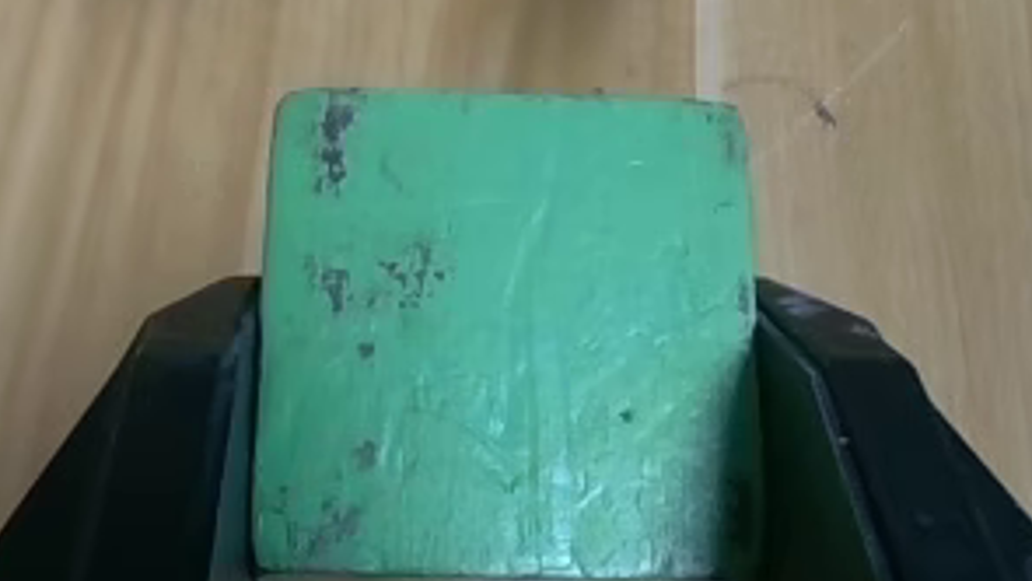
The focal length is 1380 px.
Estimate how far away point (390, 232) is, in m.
0.110
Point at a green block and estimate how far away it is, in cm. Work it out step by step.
Location: (509, 414)
Opposite edges: (264, 350), (750, 350)
Size in the image = 750 - 264 = 486 px
True size: about 3.9 cm
Depth = focal length * true size / size in the image = 1380 * 3.9 / 486 = 11.1 cm
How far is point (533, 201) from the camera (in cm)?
11.2
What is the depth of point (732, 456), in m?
0.110
